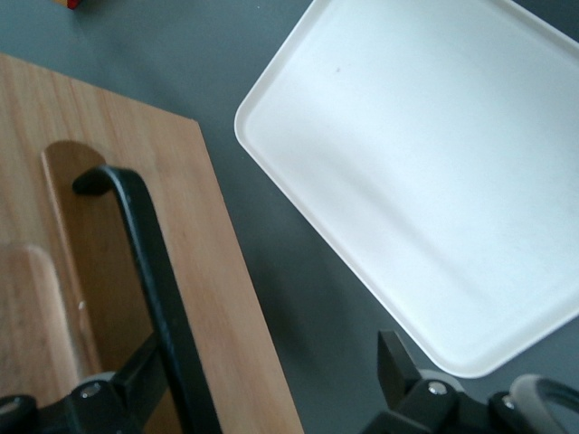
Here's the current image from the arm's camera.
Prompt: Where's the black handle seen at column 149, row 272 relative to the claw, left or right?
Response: Left.

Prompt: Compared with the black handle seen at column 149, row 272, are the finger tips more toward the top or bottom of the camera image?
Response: Bottom.

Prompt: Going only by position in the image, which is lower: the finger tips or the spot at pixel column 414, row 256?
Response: The finger tips.

